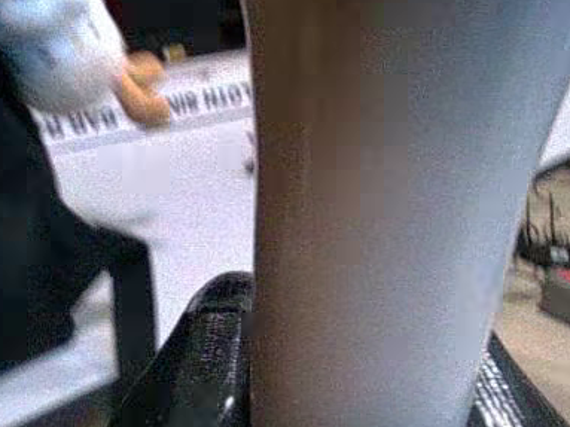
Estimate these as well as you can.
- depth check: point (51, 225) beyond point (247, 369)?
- yes
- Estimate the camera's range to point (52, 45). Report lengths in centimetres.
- ~28 centimetres
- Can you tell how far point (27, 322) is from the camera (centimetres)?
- ~29 centimetres
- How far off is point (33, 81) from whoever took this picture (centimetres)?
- ~28 centimetres
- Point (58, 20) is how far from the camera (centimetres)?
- ~27 centimetres
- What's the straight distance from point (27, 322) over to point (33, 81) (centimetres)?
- ~11 centimetres
